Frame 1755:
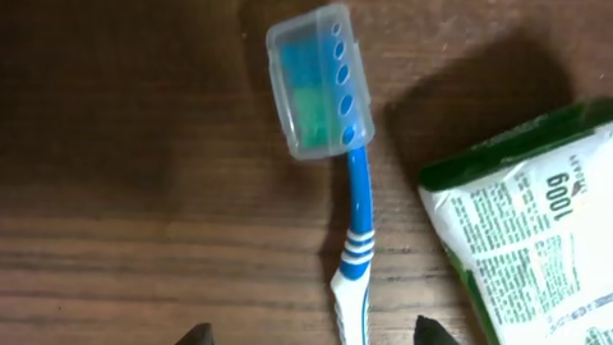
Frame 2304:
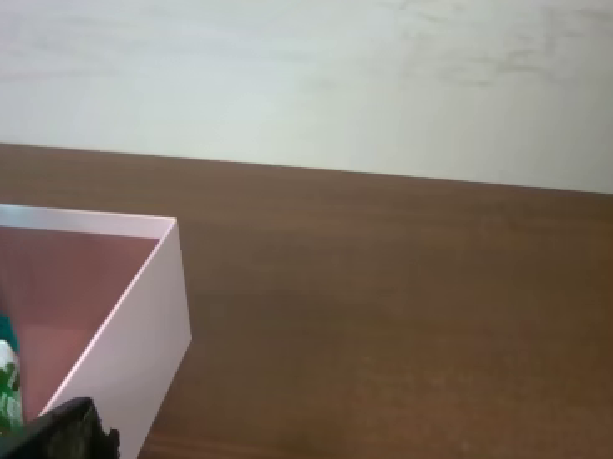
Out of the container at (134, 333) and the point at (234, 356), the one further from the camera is the point at (234, 356).
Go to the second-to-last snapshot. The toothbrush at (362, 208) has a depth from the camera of 12.2cm.
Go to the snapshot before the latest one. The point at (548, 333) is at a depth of 10.5cm.
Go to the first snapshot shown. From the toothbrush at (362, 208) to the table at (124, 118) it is 7.5cm.
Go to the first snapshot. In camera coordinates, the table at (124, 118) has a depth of 12.2cm.
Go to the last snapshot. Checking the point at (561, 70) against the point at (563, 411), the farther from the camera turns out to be the point at (561, 70).
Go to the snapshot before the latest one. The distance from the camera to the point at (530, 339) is 10.6cm.
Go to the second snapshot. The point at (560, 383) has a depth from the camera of 33.3cm.
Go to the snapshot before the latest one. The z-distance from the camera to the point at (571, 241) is 10.2cm.
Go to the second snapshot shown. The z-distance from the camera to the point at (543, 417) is 30.9cm.
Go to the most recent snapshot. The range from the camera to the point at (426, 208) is 55.1cm.
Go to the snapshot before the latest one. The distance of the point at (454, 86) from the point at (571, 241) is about 5.3cm.
